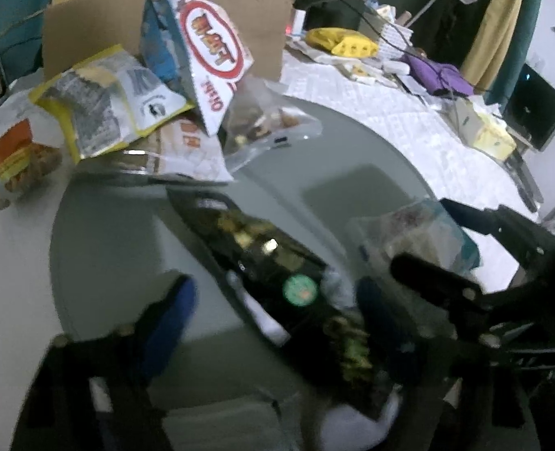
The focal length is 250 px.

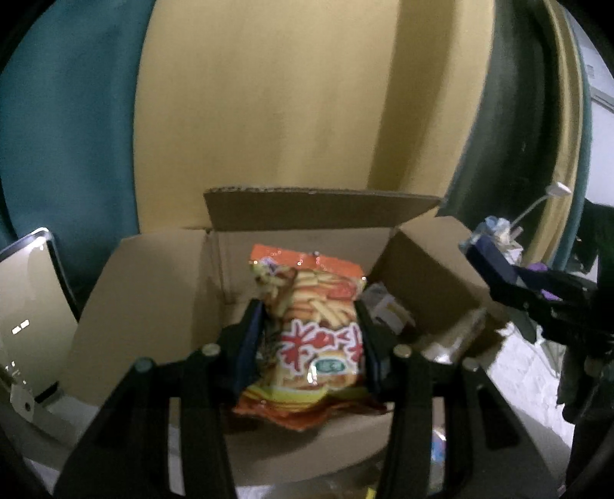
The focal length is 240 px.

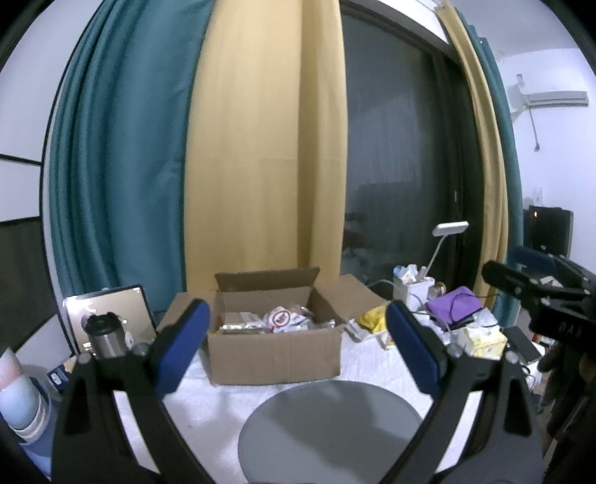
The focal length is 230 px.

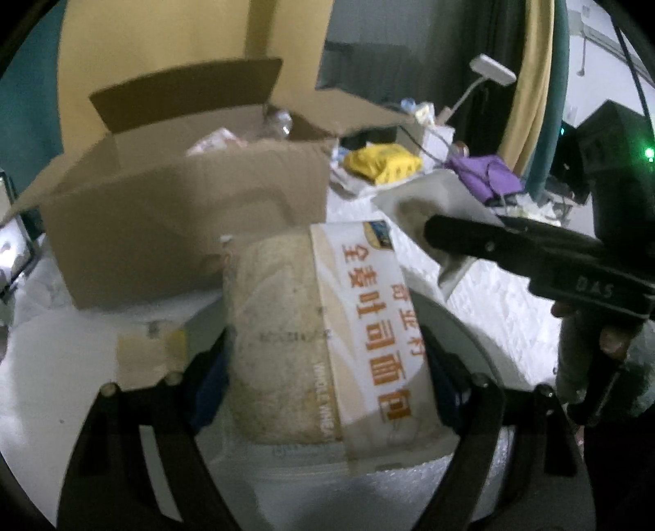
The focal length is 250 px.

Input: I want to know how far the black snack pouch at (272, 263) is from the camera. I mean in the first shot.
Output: About 10.5 centimeters
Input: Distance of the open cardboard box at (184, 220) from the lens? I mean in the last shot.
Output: About 16.6 centimeters
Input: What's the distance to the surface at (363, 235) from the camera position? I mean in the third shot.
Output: About 94.3 centimeters
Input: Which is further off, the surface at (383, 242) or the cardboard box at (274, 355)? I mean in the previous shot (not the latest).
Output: The surface at (383, 242)
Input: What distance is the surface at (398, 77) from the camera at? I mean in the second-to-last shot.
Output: About 77.1 centimeters
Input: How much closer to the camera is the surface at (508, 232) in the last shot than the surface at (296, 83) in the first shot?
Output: 19.4 centimeters
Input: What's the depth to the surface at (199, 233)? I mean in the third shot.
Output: About 53.7 centimeters
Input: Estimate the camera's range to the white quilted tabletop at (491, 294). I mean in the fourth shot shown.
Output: About 25.8 centimeters
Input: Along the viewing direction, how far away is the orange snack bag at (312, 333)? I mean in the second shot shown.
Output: About 8.5 centimeters
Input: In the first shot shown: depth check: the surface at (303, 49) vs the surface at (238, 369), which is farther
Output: The surface at (303, 49)
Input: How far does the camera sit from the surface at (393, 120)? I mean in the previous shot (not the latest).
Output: About 80.7 centimeters
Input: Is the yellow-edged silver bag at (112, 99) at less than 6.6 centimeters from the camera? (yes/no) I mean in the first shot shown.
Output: No
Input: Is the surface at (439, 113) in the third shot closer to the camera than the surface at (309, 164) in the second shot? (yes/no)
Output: No
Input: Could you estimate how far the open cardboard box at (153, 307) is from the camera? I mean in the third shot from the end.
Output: About 15.2 centimeters
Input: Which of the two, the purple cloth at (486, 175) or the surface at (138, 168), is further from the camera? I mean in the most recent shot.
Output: The purple cloth at (486, 175)
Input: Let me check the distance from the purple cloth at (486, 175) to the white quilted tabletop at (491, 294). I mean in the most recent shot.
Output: About 30.9 centimeters
